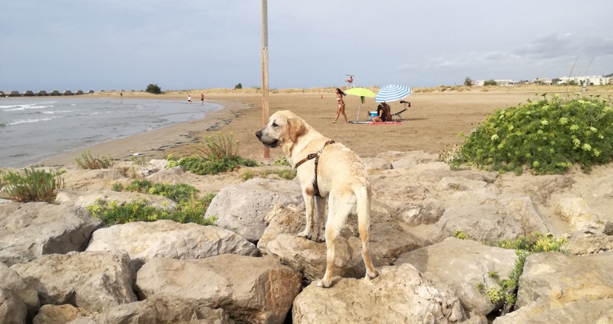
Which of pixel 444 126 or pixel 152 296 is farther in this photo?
pixel 444 126

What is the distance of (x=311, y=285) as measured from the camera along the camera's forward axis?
4812 millimetres

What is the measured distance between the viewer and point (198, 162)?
423 inches

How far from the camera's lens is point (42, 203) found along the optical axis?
671cm

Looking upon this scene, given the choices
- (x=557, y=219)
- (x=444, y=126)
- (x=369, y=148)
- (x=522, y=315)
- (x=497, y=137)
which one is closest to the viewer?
(x=522, y=315)

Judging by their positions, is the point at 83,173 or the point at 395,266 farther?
the point at 83,173

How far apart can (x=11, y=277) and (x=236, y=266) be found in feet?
7.11

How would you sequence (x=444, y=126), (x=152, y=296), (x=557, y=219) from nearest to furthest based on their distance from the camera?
(x=152, y=296) → (x=557, y=219) → (x=444, y=126)

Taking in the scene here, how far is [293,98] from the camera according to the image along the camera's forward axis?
2205 inches

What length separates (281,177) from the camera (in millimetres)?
9828

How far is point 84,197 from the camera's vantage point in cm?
754

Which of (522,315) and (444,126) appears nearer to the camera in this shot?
(522,315)

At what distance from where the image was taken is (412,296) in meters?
4.45

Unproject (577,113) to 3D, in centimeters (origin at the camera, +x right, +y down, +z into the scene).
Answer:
(580, -104, 967)

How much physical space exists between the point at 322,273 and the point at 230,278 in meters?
1.07

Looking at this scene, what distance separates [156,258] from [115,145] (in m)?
15.6

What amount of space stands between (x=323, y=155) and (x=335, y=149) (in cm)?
15

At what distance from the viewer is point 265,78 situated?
492 inches

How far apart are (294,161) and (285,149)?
0.76 feet

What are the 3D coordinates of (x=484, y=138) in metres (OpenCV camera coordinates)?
(4.11, -0.54, 10.44)

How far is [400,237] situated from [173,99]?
69.9 metres

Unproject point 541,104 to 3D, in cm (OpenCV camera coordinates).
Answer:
(528, -128, 1013)

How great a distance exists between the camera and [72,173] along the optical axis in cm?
1049
